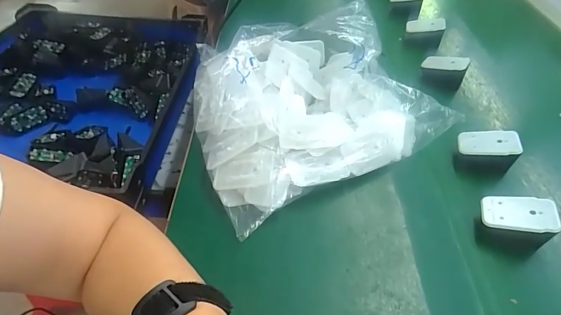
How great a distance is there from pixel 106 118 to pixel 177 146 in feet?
0.48

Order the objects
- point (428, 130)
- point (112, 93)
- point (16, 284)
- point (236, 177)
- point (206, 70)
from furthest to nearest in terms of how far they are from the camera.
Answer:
1. point (112, 93)
2. point (206, 70)
3. point (428, 130)
4. point (236, 177)
5. point (16, 284)

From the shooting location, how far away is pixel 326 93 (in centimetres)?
49.9

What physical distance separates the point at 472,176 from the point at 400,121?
109 mm

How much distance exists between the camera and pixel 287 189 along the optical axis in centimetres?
38.5

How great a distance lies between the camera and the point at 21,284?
265mm

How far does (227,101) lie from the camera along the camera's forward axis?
42.5 cm

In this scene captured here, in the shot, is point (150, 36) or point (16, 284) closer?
point (16, 284)

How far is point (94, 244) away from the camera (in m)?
0.28

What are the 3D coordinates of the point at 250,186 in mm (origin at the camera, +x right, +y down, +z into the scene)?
(-31, 30, 385)

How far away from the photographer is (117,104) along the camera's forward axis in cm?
76.5

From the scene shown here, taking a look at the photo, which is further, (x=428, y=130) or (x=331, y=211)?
(x=428, y=130)

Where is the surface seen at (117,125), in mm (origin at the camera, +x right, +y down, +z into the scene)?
(-320, -65, 743)

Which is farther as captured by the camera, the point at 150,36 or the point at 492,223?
the point at 150,36

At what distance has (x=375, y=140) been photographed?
1.368 feet

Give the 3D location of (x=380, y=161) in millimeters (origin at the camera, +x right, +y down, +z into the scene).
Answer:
(117, 5, 420)

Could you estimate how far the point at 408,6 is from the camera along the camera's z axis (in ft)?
2.38

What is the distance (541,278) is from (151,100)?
68.8cm

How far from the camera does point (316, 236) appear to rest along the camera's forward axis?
369 millimetres

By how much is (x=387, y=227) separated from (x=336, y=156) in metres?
0.09

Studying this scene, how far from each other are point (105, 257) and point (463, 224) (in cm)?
34.2

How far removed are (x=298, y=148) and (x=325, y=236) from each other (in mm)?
97

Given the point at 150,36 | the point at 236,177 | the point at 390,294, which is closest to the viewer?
the point at 390,294
